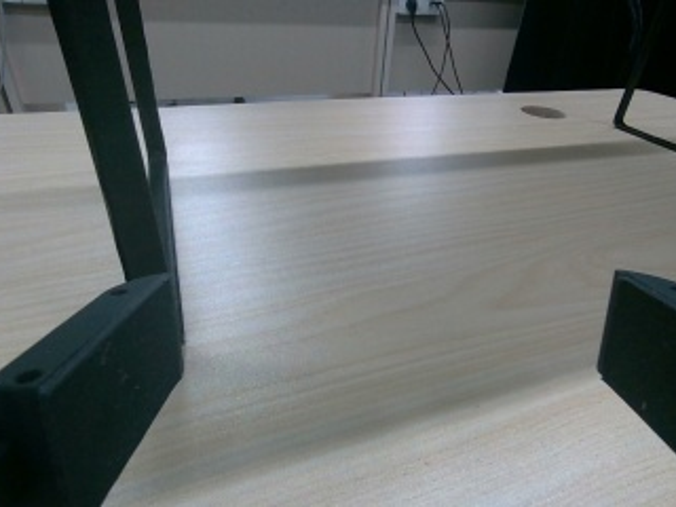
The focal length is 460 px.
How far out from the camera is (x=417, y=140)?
1.157 feet

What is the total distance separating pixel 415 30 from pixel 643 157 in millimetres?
1501

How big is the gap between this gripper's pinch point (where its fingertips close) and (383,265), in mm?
91

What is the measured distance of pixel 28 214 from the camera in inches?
9.19

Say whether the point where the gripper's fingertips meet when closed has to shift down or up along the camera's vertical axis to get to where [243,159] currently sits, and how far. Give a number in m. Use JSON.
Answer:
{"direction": "up", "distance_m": 0.069}

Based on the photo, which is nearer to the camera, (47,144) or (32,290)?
(32,290)

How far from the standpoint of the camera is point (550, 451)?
0.127m

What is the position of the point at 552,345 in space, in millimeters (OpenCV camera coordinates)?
(78, 33, 164)

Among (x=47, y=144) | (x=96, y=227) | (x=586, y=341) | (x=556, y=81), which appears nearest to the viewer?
(x=586, y=341)

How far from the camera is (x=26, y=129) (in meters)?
0.340

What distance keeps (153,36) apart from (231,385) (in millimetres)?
1587

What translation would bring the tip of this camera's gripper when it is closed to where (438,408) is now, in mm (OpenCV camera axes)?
(17, 39, 25)

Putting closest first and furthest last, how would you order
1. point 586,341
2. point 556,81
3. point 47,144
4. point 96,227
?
1. point 586,341
2. point 96,227
3. point 47,144
4. point 556,81

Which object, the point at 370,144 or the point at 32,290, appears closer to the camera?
the point at 32,290

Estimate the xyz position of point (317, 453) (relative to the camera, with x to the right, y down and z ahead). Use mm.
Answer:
(-5, 54, 124)

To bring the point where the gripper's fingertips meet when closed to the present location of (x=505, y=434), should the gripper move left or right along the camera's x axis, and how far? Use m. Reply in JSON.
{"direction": "right", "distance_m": 0.035}

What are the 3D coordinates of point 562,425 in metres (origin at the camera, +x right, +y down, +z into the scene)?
(0.067, 0.051, 0.134)

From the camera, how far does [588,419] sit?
136mm

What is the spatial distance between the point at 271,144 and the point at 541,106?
306mm

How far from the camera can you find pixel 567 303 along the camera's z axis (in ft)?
0.608

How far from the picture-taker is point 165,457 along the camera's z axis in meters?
0.122

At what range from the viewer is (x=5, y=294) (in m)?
0.180

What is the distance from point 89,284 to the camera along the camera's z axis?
18.8cm

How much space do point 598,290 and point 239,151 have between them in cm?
23.5

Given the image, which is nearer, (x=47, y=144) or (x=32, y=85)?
(x=47, y=144)

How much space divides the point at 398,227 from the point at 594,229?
0.108 metres

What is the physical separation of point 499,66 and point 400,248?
6.180ft
